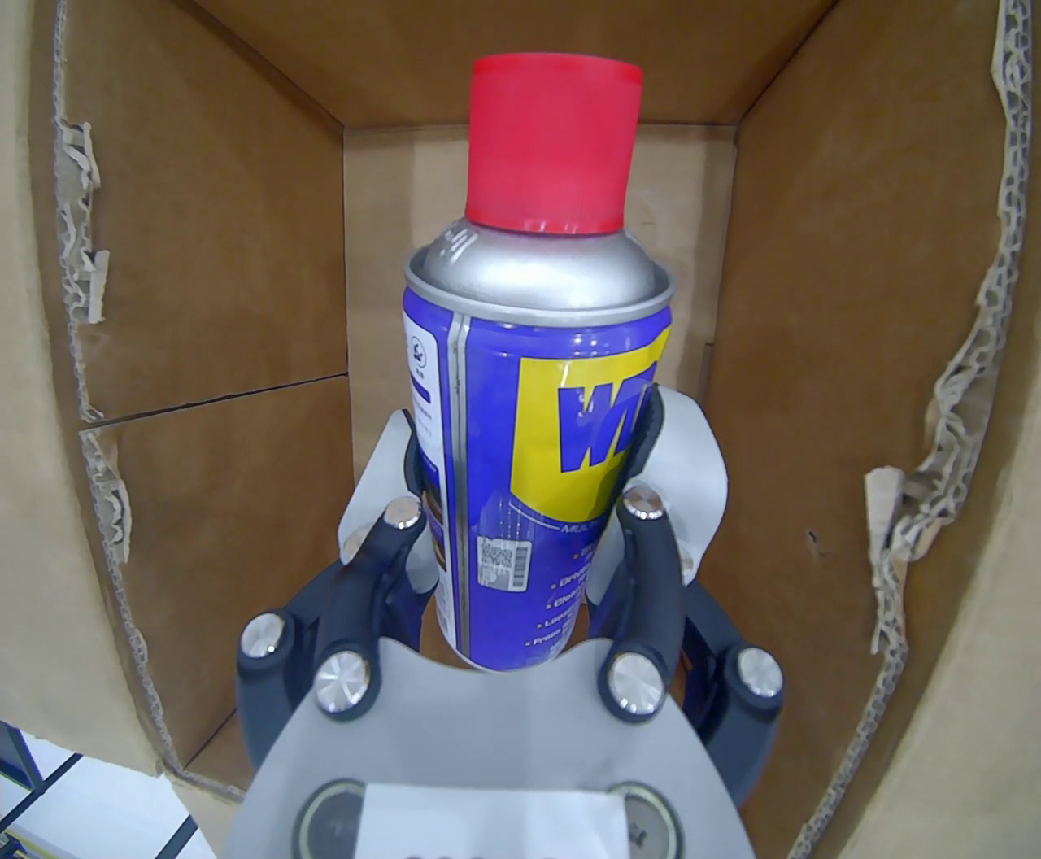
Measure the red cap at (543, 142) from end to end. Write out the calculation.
True size ≈ 3.1 cm
Endpoints: (469, 138), (632, 148)
Size in the image = sqrt((632 - 469)^2 + (148 - 138)^2) = 163 px
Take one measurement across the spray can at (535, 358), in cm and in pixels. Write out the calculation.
True size ≈ 5.4 cm
Endpoints: (411, 372), (663, 345)
Size in the image = sqrt((663 - 411)^2 + (372 - 345)^2) = 253 px
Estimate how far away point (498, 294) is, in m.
0.069
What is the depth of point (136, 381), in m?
0.124
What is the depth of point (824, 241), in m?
0.116
